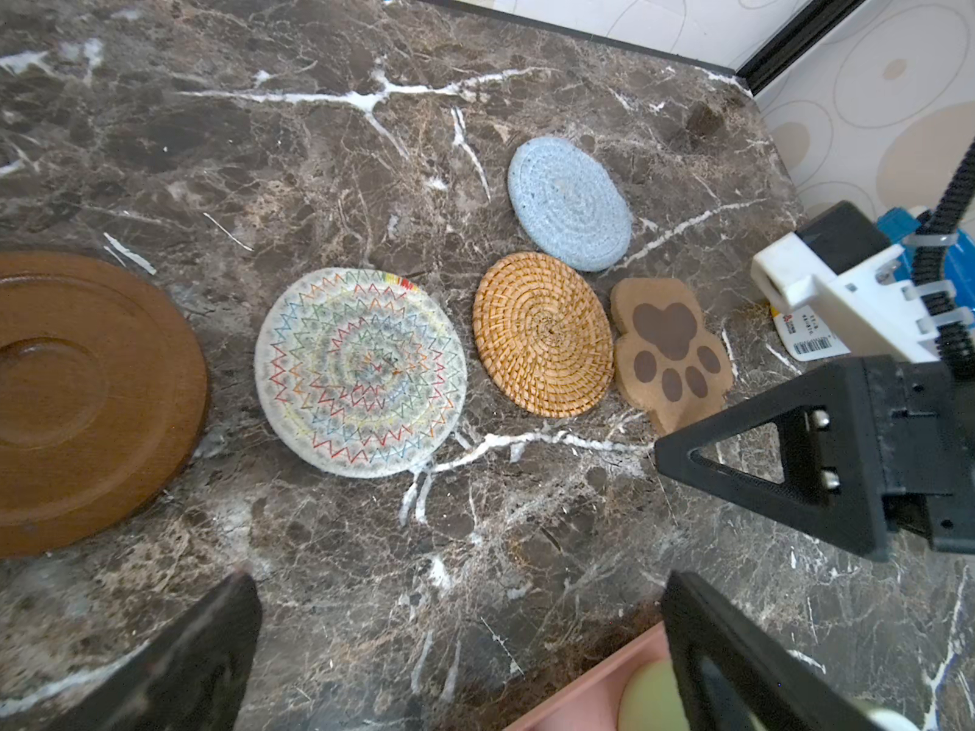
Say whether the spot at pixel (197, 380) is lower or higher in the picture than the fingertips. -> Higher
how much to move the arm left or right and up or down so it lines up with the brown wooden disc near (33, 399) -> Left 160 mm, up 8 mm
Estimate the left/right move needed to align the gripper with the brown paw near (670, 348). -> Right 159 mm
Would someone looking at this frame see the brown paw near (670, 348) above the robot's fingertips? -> Yes
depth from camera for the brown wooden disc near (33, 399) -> 155 mm
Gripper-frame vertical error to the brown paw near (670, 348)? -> Down 39 mm
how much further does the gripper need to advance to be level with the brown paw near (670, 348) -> 217 mm
